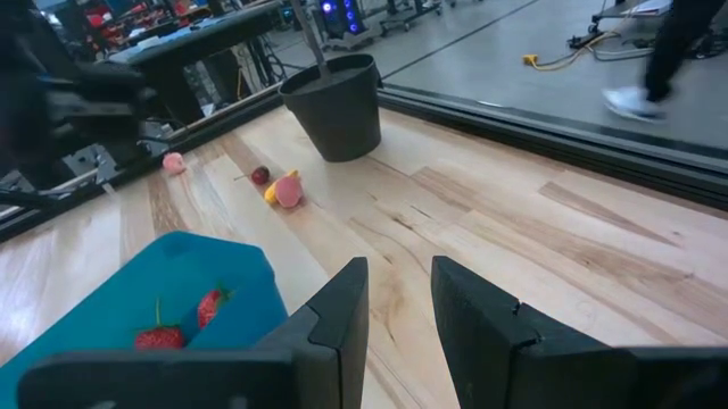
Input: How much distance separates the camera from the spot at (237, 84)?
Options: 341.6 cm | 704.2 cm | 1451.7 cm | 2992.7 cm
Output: 341.6 cm
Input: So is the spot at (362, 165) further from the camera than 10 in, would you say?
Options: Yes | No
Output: Yes
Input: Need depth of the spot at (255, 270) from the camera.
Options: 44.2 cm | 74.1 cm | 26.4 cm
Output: 26.4 cm
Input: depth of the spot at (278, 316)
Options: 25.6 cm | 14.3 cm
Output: 25.6 cm
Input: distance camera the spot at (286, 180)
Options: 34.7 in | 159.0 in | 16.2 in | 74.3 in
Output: 16.2 in
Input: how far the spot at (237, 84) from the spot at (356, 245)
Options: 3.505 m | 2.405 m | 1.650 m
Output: 3.505 m
